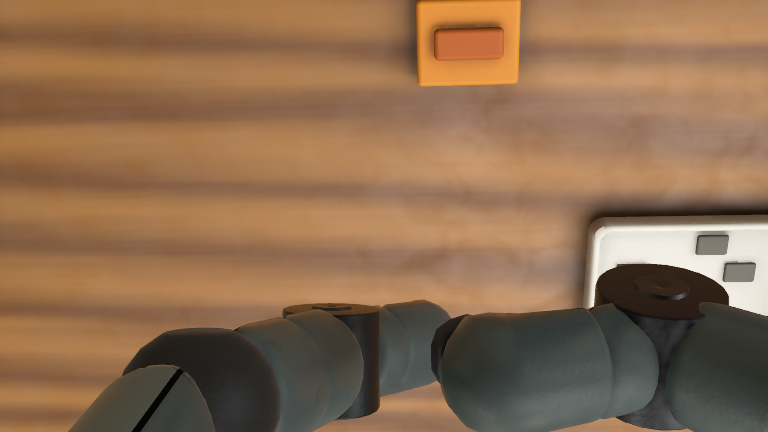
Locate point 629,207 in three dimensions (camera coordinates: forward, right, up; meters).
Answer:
(0.461, 0.160, 0.006)

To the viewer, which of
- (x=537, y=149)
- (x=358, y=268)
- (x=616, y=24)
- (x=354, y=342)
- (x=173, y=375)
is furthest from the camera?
(x=358, y=268)

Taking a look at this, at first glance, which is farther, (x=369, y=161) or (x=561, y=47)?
(x=369, y=161)

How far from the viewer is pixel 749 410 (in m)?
0.078

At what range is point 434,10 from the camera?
40.5 cm

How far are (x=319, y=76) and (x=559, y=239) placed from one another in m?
0.190

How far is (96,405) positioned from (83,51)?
16.56 inches

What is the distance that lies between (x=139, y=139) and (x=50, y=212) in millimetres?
86

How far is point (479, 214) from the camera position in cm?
46.7

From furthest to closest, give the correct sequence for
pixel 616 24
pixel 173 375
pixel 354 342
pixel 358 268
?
1. pixel 358 268
2. pixel 616 24
3. pixel 354 342
4. pixel 173 375

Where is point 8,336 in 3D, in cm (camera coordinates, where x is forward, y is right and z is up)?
(51.8, -27.6, -8.8)

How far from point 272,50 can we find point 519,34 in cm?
15.0

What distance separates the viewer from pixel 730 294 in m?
0.474

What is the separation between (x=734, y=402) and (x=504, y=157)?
380mm

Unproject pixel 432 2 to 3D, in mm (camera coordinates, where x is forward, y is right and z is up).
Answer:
(404, 28, 122)

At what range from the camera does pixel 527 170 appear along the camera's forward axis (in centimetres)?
45.5

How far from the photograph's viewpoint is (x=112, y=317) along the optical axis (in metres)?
0.508

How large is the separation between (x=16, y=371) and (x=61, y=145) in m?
0.186

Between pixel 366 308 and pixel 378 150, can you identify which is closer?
pixel 366 308

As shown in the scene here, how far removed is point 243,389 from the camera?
7.8 cm

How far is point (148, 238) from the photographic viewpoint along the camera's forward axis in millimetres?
485

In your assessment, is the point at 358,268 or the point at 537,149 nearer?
the point at 537,149

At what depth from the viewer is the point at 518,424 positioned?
0.082 m
